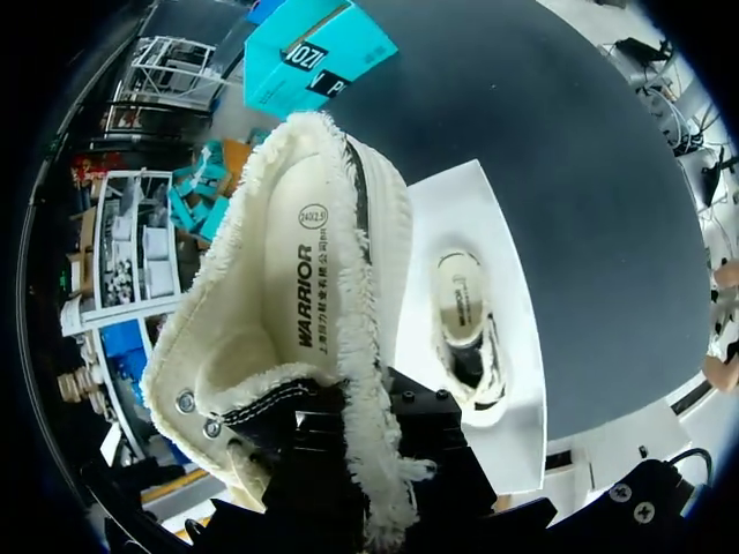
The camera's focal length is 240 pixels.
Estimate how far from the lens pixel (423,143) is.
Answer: approximately 333 millimetres
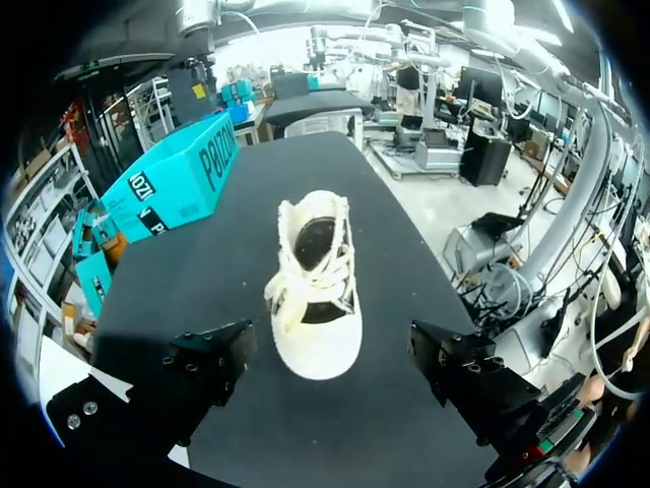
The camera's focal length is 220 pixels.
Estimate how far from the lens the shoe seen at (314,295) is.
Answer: approximately 192 millimetres
